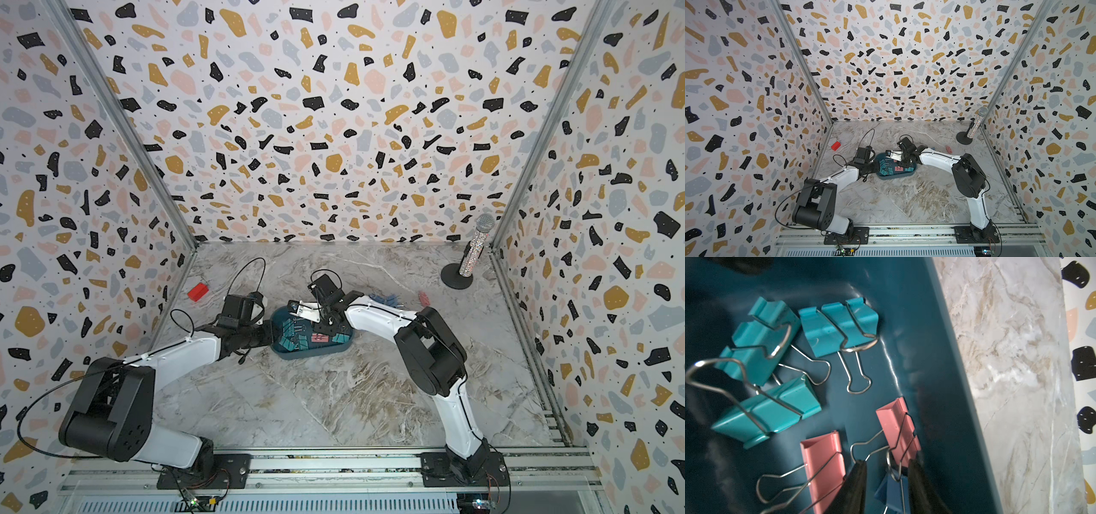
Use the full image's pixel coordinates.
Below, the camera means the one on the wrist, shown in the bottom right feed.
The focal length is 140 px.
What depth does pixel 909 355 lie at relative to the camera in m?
0.116

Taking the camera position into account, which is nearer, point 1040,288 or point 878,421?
point 878,421

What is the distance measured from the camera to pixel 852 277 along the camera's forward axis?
0.108 m

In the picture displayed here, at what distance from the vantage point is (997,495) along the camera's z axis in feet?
0.300

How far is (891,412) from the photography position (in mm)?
119

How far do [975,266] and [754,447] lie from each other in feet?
0.921

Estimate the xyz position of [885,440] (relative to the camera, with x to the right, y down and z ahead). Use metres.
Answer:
(-0.002, 0.048, 0.132)

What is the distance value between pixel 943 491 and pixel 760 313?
0.645ft

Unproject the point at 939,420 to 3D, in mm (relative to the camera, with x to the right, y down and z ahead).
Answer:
(40, 26, 110)

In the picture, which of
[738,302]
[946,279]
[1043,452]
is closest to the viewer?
[738,302]

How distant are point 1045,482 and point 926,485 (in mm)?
285

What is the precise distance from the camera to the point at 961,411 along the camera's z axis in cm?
9.0

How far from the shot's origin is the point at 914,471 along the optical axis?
0.268 ft

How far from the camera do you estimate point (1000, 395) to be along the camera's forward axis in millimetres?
190

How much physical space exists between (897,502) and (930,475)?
0.043 meters

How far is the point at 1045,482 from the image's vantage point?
222mm

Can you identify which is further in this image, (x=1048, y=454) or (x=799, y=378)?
(x=1048, y=454)
